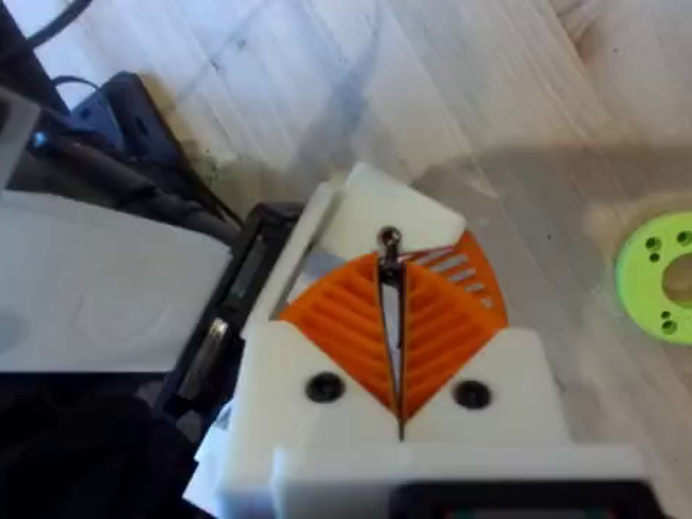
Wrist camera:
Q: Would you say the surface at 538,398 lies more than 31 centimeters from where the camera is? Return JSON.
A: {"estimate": false}
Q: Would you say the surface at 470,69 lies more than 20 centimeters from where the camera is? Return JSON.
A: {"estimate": true}
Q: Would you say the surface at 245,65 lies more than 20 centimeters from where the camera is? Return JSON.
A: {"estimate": true}
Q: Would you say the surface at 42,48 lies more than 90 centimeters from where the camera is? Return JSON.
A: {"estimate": false}
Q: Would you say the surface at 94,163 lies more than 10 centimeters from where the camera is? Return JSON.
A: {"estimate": true}
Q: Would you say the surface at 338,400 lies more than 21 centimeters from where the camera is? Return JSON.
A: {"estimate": false}
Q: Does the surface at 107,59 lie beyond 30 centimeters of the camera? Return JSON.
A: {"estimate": true}
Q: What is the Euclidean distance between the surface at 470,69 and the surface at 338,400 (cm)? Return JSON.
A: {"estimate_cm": 29}
